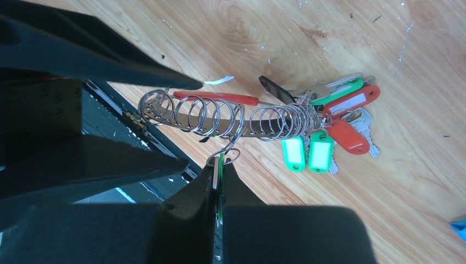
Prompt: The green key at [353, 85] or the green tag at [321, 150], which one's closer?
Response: The closer one is the green key.

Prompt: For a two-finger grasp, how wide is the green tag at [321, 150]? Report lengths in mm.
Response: Just about 21 mm.

